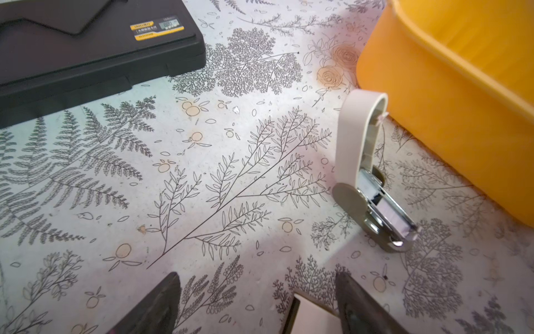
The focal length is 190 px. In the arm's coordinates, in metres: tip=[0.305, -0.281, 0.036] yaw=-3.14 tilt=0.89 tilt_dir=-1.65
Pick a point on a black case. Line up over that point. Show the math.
Black case: at (73, 56)
Spot straight below the gripper: (253, 278)
Error right in the picture ≈ -0.133 m
Error up in the picture ≈ 0.137 m
Picture right, in the arm's axes = (cos(yaw), sin(yaw)) = (cos(-3.14), sin(-3.14)) = (-1.000, -0.002)
Picture up, in the arm's axes = (-sin(yaw), cos(yaw)) = (0.002, -1.000)
Move = error right × picture right + error up × picture up = -0.133 × (-1.000, -0.002) + 0.137 × (0.002, -1.000) = (0.133, -0.137) m
Target = tip + move = (0.305, -0.281) + (0.133, -0.137) = (0.438, -0.418) m
Distance to move = √(0.133² + (-0.137)²) = 0.191 m
Lined up already (within 0.02 m)? 0.191 ≥ 0.02, so no
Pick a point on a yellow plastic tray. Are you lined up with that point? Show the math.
Yellow plastic tray: at (447, 54)
Spot straight below the gripper: (253, 278)
Error right in the picture ≈ 0.118 m
Error up in the picture ≈ 0.121 m
Picture right, in the arm's axes = (cos(yaw), sin(yaw)) = (cos(-3.14), sin(-3.14)) = (-1.000, -0.002)
Picture up, in the arm's axes = (-sin(yaw), cos(yaw)) = (0.002, -1.000)
Move = error right × picture right + error up × picture up = 0.118 × (-1.000, -0.002) + 0.121 × (0.002, -1.000) = (-0.118, -0.121) m
Target = tip + move = (0.305, -0.281) + (-0.118, -0.121) = (0.187, -0.402) m
Distance to move = √((-0.118)² + (-0.121)²) = 0.169 m
Lined up (within 0.02 m)? 0.169 ≥ 0.02, so no
